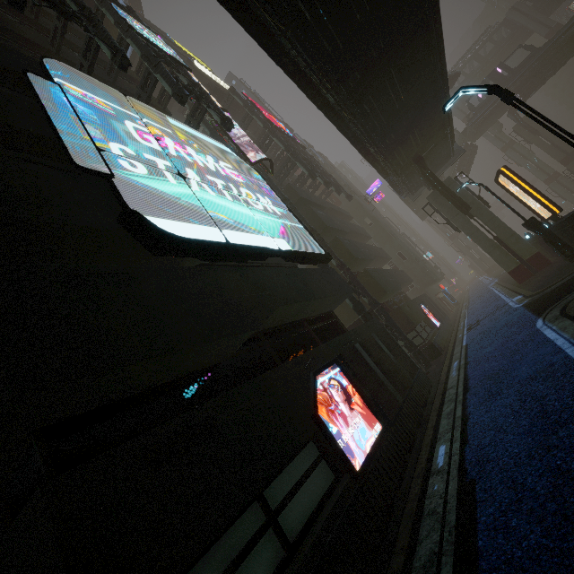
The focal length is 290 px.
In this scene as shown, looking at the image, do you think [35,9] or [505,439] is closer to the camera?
[505,439]

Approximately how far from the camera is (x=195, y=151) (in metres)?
11.5

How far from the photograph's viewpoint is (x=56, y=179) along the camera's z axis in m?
5.83

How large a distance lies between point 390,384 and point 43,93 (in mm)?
12708

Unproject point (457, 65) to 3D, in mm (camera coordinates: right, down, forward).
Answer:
(33914, -43884, 56969)

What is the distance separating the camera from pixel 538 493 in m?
3.78

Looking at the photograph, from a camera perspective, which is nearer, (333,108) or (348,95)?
(348,95)

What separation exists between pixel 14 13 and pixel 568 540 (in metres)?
23.4

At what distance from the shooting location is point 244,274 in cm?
799

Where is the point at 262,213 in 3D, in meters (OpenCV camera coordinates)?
(-1.00, -2.96, 11.63)

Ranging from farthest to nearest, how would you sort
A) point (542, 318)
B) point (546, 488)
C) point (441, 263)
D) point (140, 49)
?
point (441, 263) → point (140, 49) → point (542, 318) → point (546, 488)

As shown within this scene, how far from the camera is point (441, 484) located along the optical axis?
538 centimetres

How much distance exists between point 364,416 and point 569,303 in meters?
8.48

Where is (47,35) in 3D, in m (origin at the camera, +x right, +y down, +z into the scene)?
(-11.59, -12.15, 13.86)

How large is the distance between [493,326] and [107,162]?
55.0 ft

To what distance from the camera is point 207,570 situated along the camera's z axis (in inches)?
138

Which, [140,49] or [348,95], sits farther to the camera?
[140,49]

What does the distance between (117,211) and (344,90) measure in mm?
10092

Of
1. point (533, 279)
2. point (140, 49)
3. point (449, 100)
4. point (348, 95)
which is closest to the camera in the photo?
point (449, 100)

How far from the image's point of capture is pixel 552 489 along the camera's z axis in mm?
3701

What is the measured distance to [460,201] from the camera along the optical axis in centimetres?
2122

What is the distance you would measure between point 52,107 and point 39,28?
11.6 meters

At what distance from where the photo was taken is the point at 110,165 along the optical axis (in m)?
6.92
